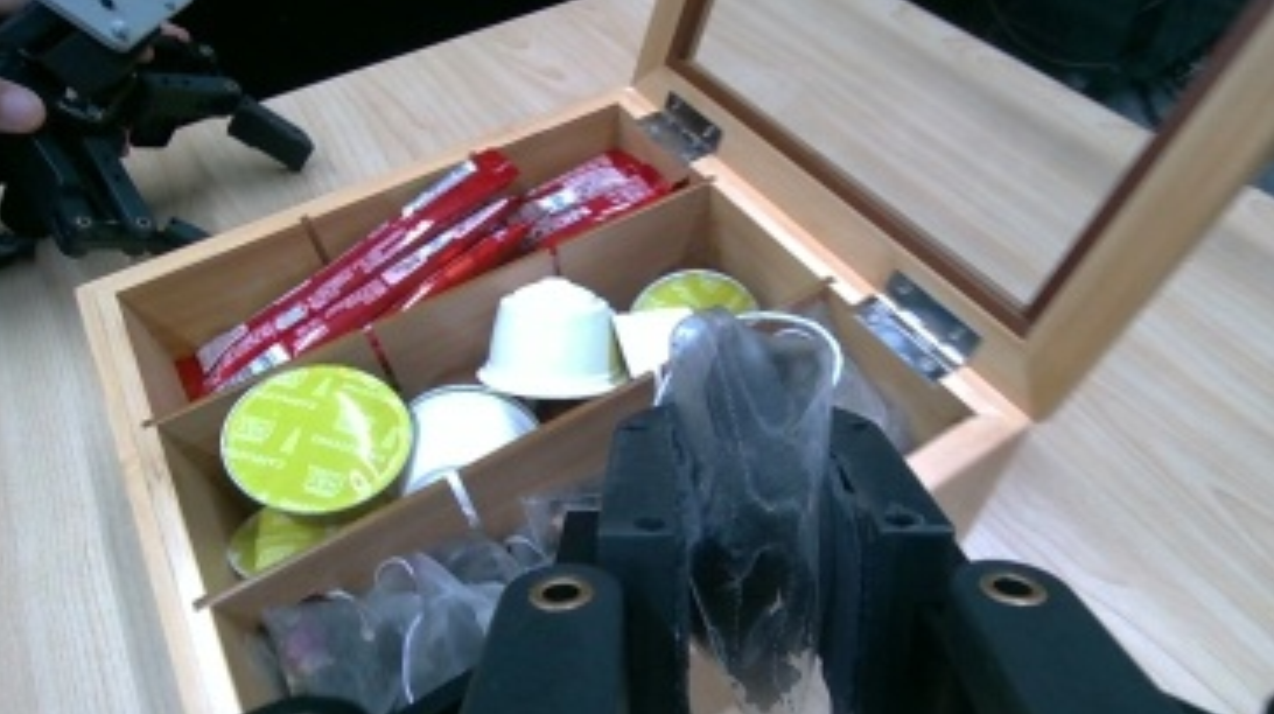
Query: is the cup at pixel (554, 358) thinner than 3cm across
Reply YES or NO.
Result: NO
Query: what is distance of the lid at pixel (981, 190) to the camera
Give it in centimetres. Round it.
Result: About 24cm
